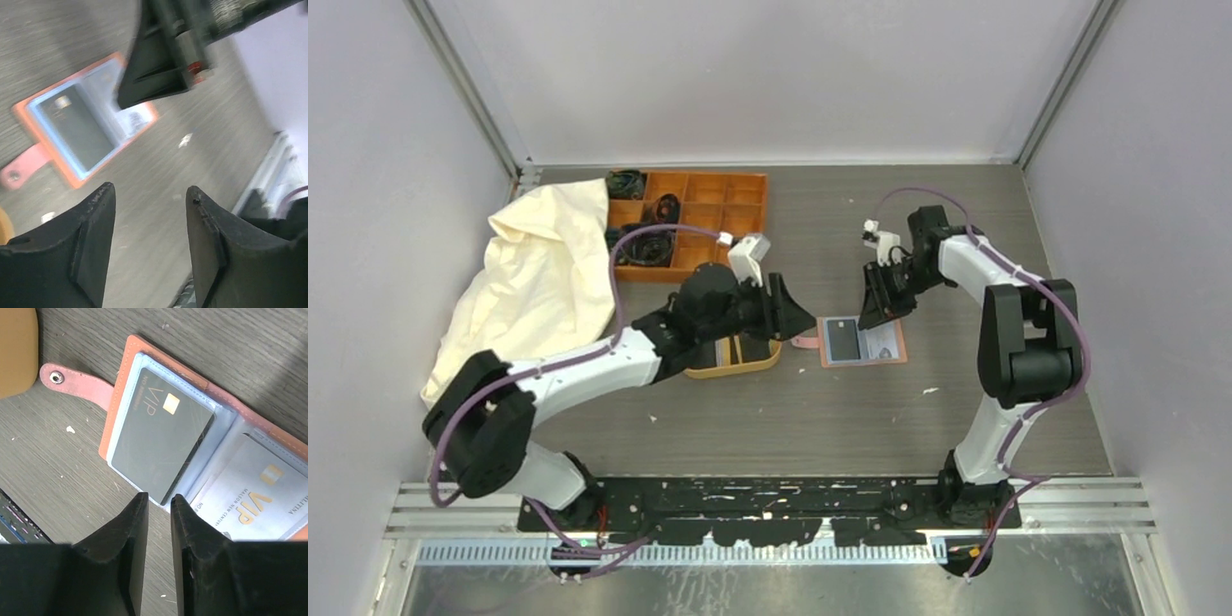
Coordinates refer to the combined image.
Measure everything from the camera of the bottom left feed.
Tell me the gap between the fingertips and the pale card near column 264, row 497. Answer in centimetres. 6.1 cm
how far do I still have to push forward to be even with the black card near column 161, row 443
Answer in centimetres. 4.6 cm
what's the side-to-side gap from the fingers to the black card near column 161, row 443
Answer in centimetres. 0.2 cm right
